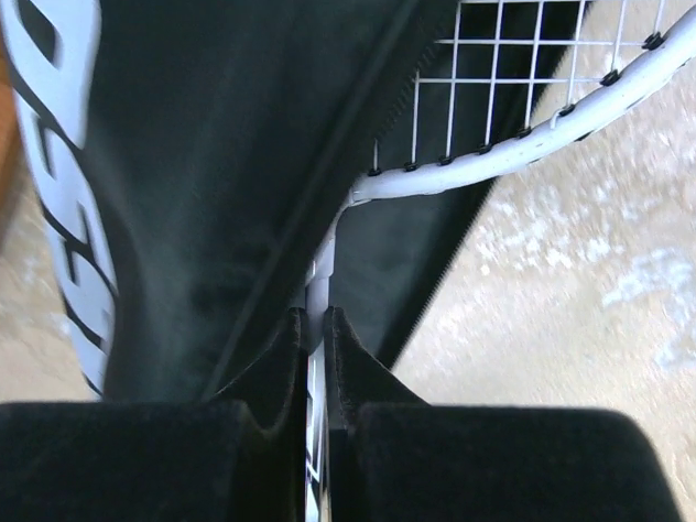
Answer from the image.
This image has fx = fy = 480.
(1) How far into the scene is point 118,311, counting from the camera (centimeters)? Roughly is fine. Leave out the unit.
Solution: 16
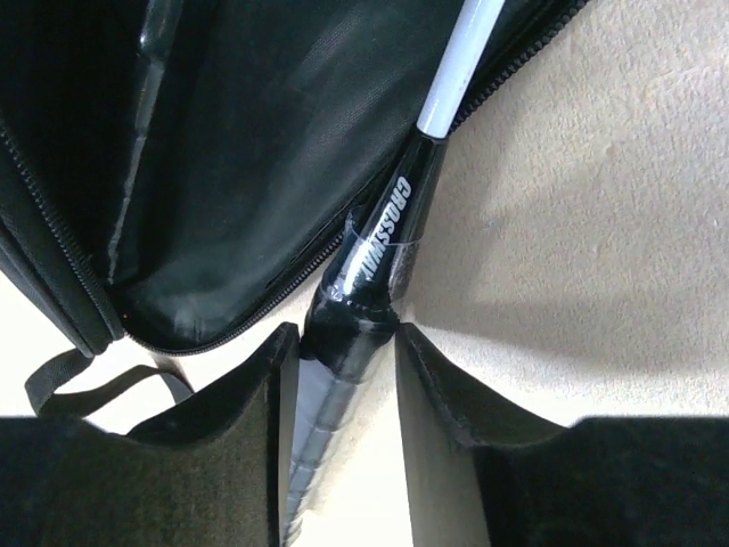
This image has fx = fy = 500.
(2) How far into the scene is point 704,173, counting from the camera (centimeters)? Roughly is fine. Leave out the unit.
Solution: 11
